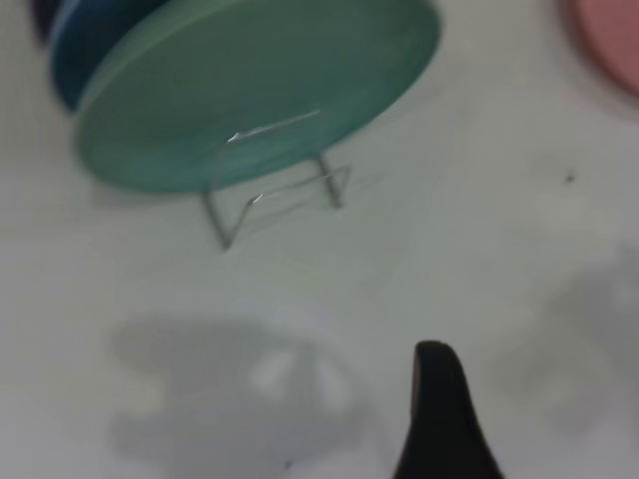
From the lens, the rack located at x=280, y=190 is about 43.0 cm away.
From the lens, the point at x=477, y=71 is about 46.9 cm away.
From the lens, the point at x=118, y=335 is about 39.8 cm away.
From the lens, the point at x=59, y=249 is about 40.0 cm away.
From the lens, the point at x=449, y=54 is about 46.7 cm away.
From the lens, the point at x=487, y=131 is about 46.4 cm away.
